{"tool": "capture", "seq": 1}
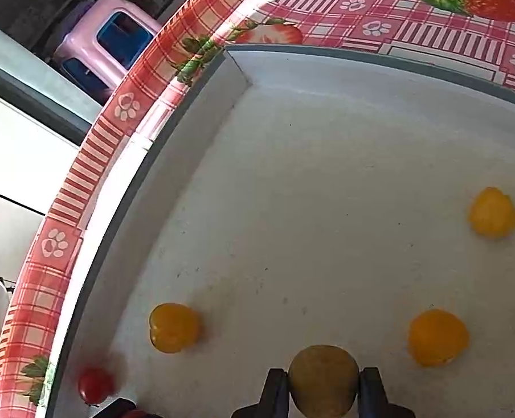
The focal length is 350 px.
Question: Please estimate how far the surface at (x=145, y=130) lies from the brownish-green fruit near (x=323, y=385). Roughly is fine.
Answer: About 7 inches apart.

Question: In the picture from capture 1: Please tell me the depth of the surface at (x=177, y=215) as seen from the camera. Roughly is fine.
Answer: It's 8 inches away.

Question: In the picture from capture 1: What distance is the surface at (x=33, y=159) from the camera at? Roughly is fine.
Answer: Depth: 42 inches.

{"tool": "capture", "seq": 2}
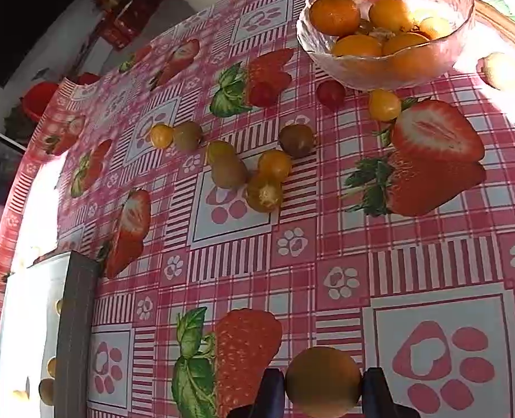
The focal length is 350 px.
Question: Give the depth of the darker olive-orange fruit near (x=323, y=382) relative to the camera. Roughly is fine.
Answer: I'd say 4 inches.

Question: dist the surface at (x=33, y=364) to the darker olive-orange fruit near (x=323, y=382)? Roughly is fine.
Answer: It comes to 15 inches.

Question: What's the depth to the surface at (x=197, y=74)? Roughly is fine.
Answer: It's roughly 15 inches from the lens.

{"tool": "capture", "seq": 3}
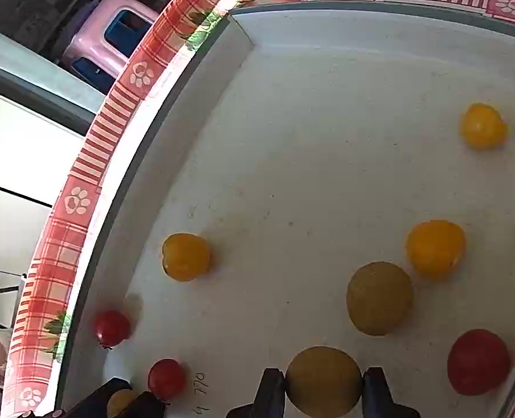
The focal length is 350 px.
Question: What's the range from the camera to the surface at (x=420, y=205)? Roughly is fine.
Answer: The depth is 5 inches.

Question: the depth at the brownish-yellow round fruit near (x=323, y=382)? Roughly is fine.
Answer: Maybe 4 inches.

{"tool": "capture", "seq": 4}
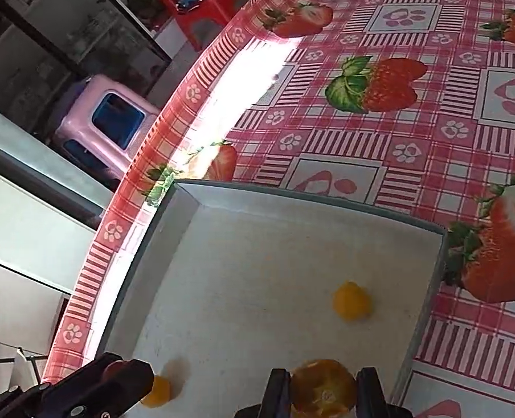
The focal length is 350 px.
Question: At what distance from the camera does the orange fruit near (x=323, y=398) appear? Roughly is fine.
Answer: The orange fruit near (x=323, y=398) sits about 4 inches away.

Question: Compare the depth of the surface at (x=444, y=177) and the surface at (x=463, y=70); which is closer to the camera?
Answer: The surface at (x=444, y=177) is closer.

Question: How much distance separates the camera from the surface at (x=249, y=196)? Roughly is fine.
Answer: 9 inches.

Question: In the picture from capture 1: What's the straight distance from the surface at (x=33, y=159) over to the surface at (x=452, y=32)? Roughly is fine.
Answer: Roughly 51 inches.

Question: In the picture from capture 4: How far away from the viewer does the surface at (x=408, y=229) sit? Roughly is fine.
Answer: 7 inches.

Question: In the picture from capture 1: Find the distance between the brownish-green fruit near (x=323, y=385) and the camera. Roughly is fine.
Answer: It's 4 inches away.

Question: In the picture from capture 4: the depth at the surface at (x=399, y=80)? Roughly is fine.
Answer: Estimated at 10 inches.

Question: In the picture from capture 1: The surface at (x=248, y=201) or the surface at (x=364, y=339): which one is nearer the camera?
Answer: The surface at (x=364, y=339) is closest.

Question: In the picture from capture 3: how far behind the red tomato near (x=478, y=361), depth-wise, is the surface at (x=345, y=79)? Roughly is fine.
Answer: Looks like 4 inches.

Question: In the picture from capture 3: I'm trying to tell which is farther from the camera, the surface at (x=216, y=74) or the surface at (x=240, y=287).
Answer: The surface at (x=216, y=74) is further.

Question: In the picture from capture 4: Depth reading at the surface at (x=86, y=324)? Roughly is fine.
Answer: Depth: 10 inches.

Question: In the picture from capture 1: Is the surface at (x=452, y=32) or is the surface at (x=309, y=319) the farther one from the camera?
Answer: the surface at (x=452, y=32)

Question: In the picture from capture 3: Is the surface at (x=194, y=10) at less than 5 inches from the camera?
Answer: no

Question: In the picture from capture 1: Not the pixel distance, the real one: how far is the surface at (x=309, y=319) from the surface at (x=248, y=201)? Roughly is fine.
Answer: Estimated: 3 inches.

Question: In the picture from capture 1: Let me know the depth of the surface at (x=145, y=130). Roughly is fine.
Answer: Depth: 9 inches.

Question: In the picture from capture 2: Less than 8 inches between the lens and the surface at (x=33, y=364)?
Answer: no

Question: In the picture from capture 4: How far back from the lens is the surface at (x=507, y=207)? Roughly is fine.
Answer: It's roughly 7 inches from the lens.

